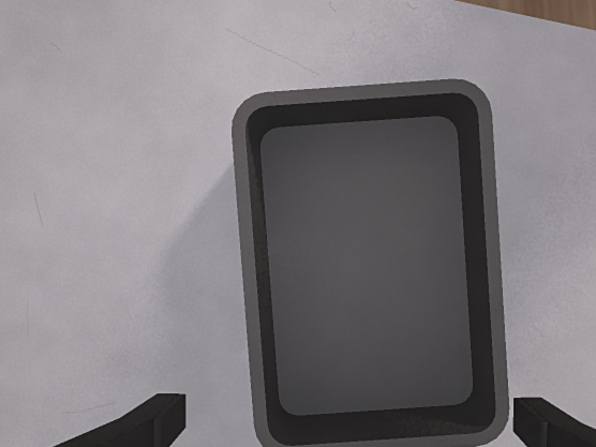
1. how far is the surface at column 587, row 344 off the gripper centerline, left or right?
Approximately 9.4 cm to the right.
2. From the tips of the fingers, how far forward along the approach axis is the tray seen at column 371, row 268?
Around 3.7 cm to go.
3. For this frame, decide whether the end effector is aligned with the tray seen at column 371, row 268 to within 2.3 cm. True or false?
False.
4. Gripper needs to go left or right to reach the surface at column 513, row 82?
I'd say right.
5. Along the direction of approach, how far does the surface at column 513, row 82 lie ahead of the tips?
4.0 cm ahead.
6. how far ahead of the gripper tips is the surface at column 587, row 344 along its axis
I'd say 4.0 cm.
